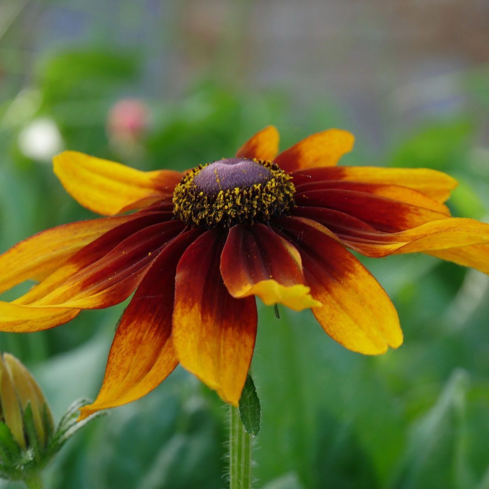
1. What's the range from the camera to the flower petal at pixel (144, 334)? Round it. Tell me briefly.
18 cm, roughly.
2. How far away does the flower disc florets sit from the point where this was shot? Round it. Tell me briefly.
Its depth is about 21 cm.
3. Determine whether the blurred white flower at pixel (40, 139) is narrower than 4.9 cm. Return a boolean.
True
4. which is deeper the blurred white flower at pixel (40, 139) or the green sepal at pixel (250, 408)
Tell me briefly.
The blurred white flower is farther.
